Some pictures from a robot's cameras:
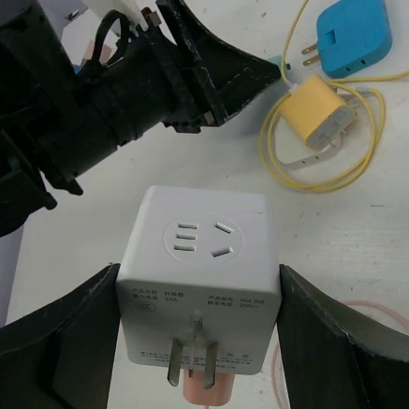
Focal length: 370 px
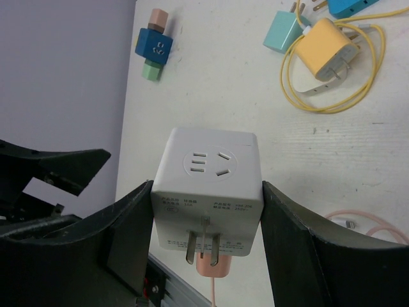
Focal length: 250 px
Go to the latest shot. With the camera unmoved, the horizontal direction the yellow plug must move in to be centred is left.
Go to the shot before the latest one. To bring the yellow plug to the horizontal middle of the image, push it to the left.
